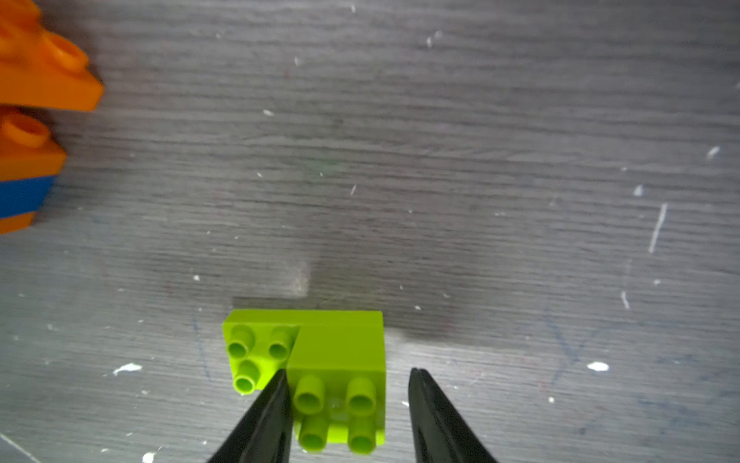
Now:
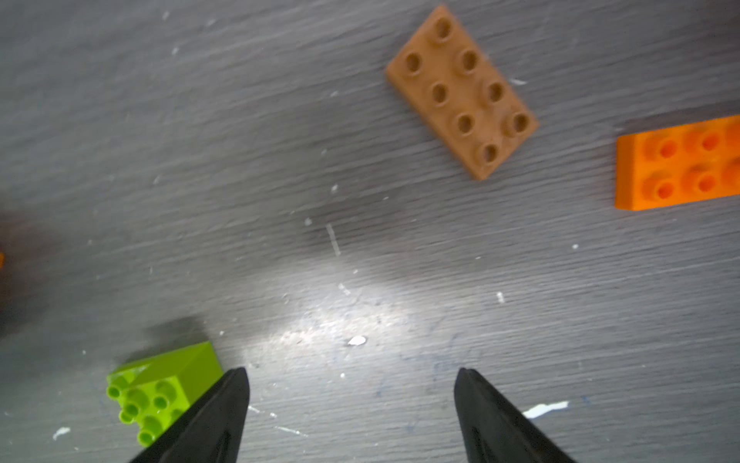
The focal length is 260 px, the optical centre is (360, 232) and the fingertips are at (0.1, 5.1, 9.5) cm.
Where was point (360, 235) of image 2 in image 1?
[699, 235]
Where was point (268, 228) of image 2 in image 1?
[572, 181]
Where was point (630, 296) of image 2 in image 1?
out of view
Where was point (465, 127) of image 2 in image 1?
out of view
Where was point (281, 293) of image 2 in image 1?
[534, 280]
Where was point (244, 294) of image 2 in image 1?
[479, 267]
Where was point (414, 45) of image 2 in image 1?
out of view
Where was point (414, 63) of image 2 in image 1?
out of view
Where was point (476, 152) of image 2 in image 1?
out of view
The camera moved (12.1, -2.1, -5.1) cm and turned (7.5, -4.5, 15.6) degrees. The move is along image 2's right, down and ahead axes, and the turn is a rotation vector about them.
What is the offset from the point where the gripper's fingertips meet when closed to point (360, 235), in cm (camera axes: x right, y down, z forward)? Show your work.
Match in image 1: (699, 235)
Lens distortion: small
Without the rotation = (699, 235) rotated by (-7.5, 4.5, -15.6) degrees = (746, 167)
Shift in x = 746 - 360 = 386 px
Pixels from centre = 746 - 360 = 386 px
Depth = (focal length * move right - pixels from centre * move ahead) / shift = (260 * 12.1 - 386 * (-5.1)) / 386 = (3146 - (-1968.6)) / 386 = 5114.6 / 386 = 13.3 cm
Right of the camera = (x - centre x) * depth / focal length = (360 - 360) * 13.3 / 260 = 0.0 cm
Down from the camera = (y - centre y) * depth / focal length = (235 - 232) * 13.3 / 260 = 0.2 cm
From the fingertips = (right, down, depth) - fingertips = (0.0, 0.2, 13.3) - (0.1, 5.1, 9.5) = (-0.1, -4.9, 3.8) cm
Between the fingers? no
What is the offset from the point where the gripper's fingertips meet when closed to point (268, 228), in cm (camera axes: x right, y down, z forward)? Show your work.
Match in image 1: (572, 181)
Lens distortion: small
Without the rotation = (572, 181) rotated by (-7.5, 4.5, -15.6) degrees = (582, 154)
Shift in x = 582 - 268 = 314 px
Pixels from centre = 582 - 360 = 222 px
Depth = (focal length * move right - pixels from centre * move ahead) / shift = (260 * 12.1 - 222 * (-5.1)) / 314 = (3146 - (-1132.2)) / 314 = 4278.2 / 314 = 13.6 cm
Right of the camera = (x - centre x) * depth / focal length = (268 - 360) * 13.6 / 260 = -4.8 cm
Down from the camera = (y - centre y) * depth / focal length = (228 - 232) * 13.6 / 260 = -0.2 cm
From the fingertips = (right, down, depth) - fingertips = (-4.8, -0.2, 13.6) - (0.1, 5.1, 9.5) = (-4.9, -5.3, 4.1) cm
Between the fingers? no
